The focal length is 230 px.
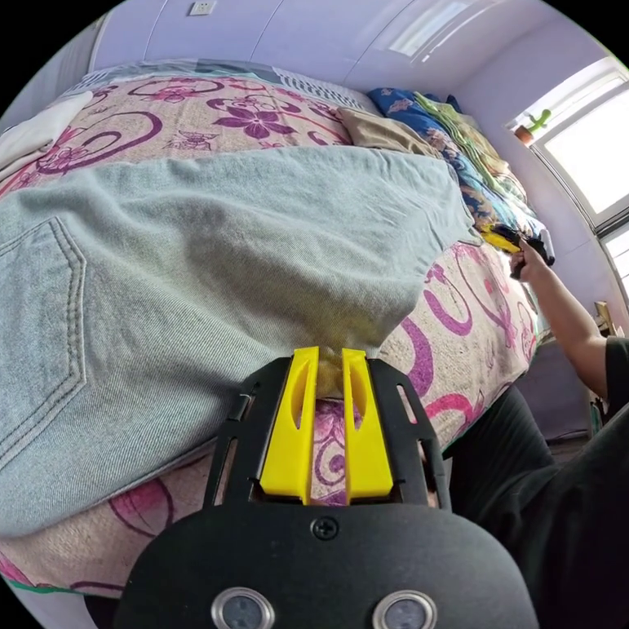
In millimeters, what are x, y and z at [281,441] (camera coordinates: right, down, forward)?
(-12, 44, 71)

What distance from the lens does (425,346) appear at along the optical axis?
258 millimetres

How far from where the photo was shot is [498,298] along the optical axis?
495mm

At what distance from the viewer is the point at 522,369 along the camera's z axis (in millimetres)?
434

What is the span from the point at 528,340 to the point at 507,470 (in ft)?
1.553

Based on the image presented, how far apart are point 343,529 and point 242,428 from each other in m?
0.050

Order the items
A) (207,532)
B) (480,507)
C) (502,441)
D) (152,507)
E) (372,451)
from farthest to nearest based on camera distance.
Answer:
(502,441) → (480,507) → (152,507) → (372,451) → (207,532)

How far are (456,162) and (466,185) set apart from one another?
0.420 feet

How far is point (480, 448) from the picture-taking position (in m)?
0.326

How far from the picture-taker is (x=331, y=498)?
153 millimetres

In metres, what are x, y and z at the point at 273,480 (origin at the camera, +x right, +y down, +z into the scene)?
(-0.014, 0.050, 0.058)

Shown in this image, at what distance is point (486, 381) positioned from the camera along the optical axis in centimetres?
33.0

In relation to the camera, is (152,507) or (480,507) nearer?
(152,507)

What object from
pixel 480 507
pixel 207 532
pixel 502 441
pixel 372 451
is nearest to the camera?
pixel 207 532

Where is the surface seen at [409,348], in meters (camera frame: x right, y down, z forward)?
(0.108, 0.037, 0.243)

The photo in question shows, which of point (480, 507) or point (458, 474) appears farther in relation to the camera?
point (458, 474)

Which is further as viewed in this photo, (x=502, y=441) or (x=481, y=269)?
(x=481, y=269)

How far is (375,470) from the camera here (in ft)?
0.192

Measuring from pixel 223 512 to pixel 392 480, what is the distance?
5.0 centimetres

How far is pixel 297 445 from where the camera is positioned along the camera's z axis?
0.070m

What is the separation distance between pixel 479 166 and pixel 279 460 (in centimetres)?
118.6

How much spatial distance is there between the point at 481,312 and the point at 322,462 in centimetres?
42.8

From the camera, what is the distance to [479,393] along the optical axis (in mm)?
311
